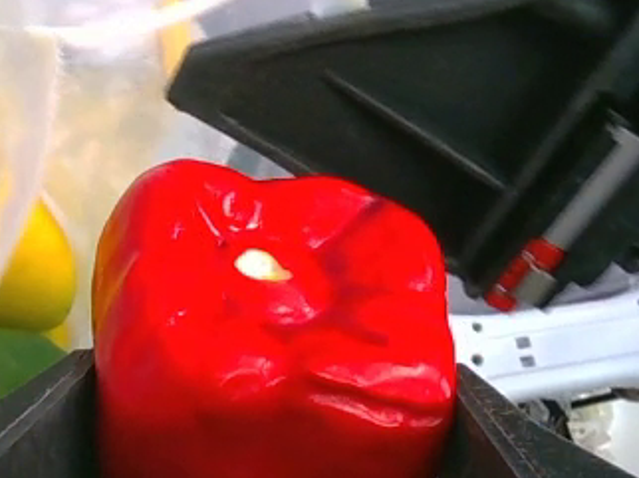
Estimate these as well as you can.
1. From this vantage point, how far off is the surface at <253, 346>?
11.5 cm
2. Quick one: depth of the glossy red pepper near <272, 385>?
11.2 cm
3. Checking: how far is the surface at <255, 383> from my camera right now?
11.2 cm
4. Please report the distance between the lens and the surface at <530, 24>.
16.7 cm
